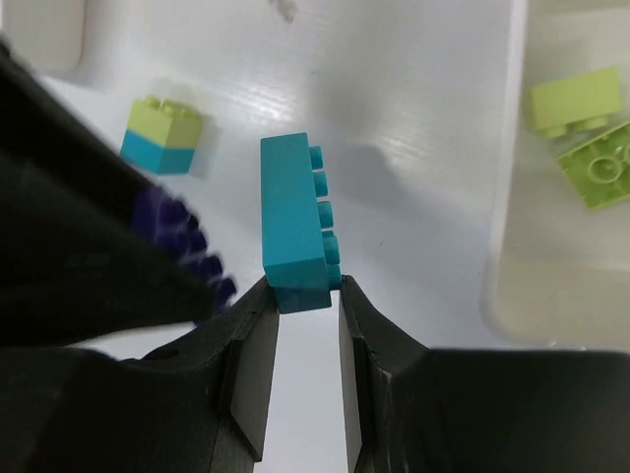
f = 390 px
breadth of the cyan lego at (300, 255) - 2.4 centimetres
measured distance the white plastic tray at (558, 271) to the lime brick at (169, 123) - 23.9 centimetres
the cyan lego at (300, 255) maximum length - 6.8 centimetres
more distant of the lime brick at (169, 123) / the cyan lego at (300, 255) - the lime brick
